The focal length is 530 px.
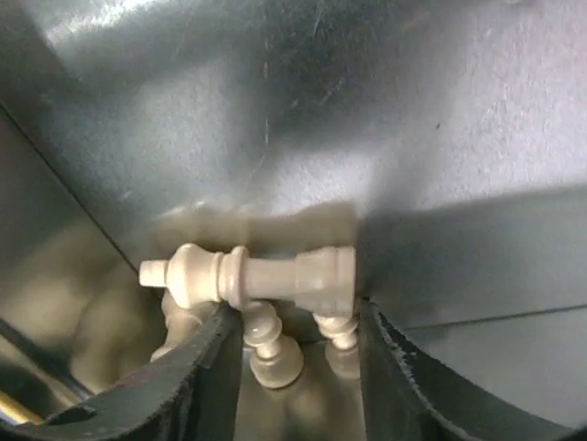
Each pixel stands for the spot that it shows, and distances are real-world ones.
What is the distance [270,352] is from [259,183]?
46 millimetres

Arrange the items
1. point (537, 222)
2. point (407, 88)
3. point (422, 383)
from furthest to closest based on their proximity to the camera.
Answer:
1. point (537, 222)
2. point (407, 88)
3. point (422, 383)

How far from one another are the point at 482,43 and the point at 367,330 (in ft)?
0.218

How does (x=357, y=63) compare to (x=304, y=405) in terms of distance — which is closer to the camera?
(x=357, y=63)

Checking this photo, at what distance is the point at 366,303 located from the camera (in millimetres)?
142

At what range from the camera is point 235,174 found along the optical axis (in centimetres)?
12.7

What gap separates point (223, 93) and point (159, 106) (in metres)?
0.015

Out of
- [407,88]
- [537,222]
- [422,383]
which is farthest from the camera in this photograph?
[537,222]

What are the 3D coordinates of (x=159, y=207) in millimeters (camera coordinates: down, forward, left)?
(-3, 137, 34)

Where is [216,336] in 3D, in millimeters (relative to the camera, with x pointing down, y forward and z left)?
(25, 113, 16)

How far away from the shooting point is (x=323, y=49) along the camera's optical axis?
10.4 centimetres

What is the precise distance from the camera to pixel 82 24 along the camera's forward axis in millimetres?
105

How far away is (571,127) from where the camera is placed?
0.110m

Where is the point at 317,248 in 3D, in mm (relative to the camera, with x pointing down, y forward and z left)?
(7, 142, -7)

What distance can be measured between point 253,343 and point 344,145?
57mm

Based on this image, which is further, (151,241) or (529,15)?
(151,241)

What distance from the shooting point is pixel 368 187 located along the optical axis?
12.6 cm

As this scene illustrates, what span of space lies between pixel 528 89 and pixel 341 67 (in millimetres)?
38

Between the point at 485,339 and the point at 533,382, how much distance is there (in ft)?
0.061

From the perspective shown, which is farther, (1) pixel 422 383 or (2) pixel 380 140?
(2) pixel 380 140

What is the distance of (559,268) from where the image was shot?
0.456 feet

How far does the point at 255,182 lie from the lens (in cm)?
12.8

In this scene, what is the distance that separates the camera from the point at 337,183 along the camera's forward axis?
0.127 metres
